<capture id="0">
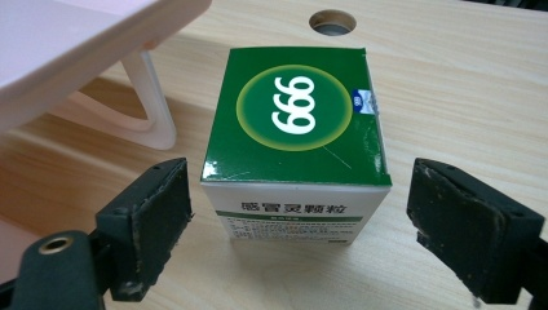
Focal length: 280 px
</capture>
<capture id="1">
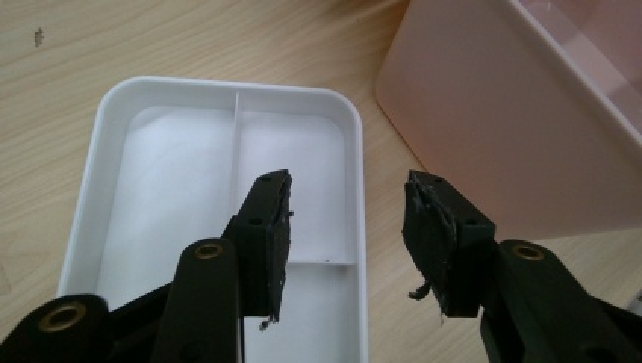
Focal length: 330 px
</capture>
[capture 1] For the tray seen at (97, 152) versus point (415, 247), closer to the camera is point (415, 247).
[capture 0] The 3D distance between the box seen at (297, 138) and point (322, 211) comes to 3.5cm.
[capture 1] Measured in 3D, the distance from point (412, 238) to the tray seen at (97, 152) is 18.4cm.
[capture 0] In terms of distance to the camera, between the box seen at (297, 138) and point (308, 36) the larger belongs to point (308, 36).
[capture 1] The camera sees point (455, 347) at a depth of 20.4cm.
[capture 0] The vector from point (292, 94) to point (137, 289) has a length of 10.1cm.
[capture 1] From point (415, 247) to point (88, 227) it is 18.0cm.
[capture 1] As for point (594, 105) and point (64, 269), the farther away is point (64, 269).
